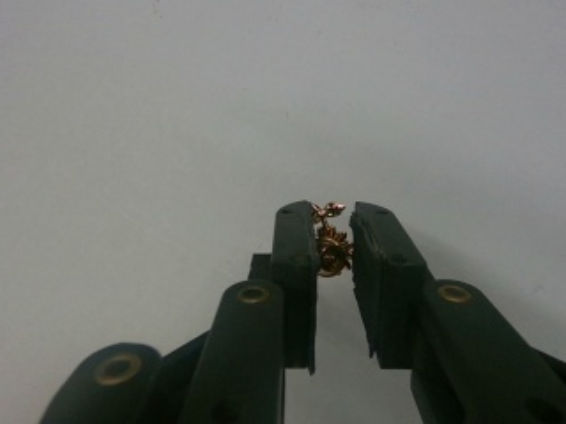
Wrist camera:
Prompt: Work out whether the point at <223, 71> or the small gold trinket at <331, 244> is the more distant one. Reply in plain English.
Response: Ranking the point at <223, 71> and the small gold trinket at <331, 244> by depth, the farther comes out as the point at <223, 71>.

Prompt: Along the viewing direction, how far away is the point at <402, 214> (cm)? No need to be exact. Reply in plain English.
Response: Along the camera's viewing axis, the point at <402, 214> is 14 cm out.

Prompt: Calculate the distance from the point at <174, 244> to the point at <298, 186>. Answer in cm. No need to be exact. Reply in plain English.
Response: distance from the point at <174, 244> to the point at <298, 186> is roughly 5 cm

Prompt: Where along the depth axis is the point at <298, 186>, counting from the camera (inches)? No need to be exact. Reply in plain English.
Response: Along the camera's viewing axis, the point at <298, 186> is 6 in out.

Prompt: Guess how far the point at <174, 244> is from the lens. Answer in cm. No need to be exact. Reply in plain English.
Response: Seen from the camera, the point at <174, 244> lies at a depth of 15 cm.

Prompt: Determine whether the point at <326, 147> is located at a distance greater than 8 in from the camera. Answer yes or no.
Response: no

